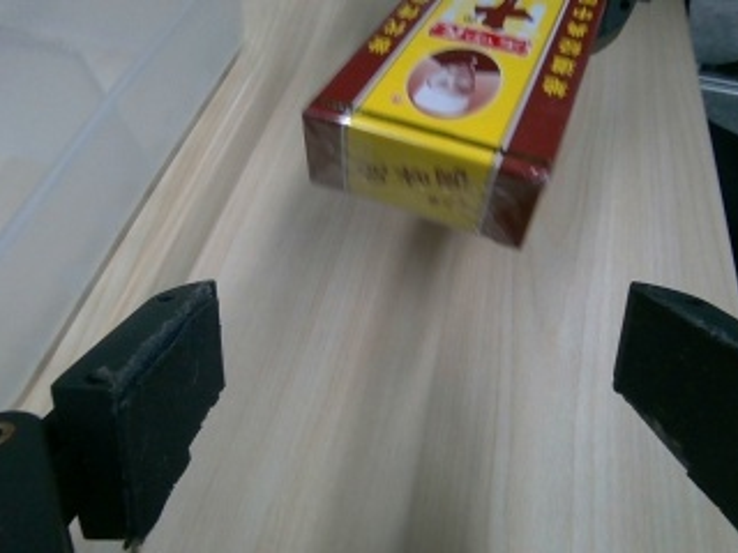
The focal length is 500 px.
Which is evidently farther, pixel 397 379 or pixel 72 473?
pixel 397 379

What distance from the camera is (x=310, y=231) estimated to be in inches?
7.54

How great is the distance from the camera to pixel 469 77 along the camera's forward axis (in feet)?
0.44

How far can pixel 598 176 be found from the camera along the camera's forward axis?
21.0 centimetres

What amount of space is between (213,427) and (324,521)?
1.72 inches

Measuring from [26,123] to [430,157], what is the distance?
15.7cm

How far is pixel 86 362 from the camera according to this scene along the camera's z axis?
6.6 cm

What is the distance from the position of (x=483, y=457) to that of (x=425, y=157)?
9.1 cm

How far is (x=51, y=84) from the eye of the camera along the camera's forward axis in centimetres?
16.2

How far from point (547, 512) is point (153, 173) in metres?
0.18

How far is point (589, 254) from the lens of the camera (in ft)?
0.62

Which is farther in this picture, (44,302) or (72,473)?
(44,302)

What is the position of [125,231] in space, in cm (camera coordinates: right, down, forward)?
(-9.0, -1.7, 18.7)

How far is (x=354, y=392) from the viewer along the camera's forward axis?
0.16 meters

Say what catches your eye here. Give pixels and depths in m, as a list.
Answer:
- yellow-and-red box (441, 114): 0.125 m

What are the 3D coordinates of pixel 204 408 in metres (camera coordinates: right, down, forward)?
(-0.028, 0.022, 0.084)

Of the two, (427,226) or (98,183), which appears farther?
(427,226)

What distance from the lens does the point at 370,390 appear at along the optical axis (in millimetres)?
161
